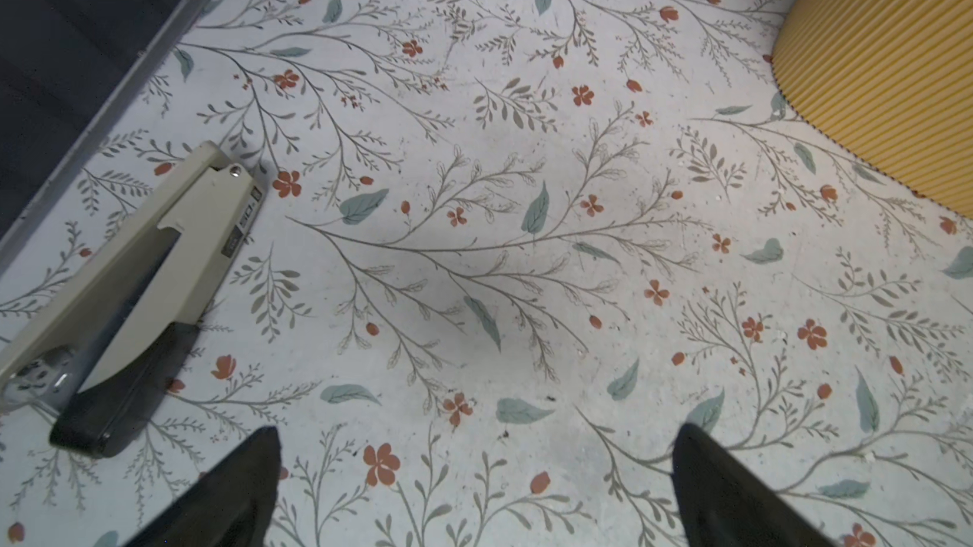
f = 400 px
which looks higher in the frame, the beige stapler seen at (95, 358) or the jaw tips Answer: In the frame, the beige stapler seen at (95, 358) appears higher than the jaw tips.
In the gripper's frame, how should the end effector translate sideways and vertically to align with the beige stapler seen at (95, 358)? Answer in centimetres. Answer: Go 18.7 cm to the left and 5.7 cm down.
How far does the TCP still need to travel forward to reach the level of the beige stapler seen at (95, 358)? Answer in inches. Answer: 3.5 in along the approach axis.
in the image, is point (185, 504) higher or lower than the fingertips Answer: In the image, point (185, 504) appears lower than the fingertips.
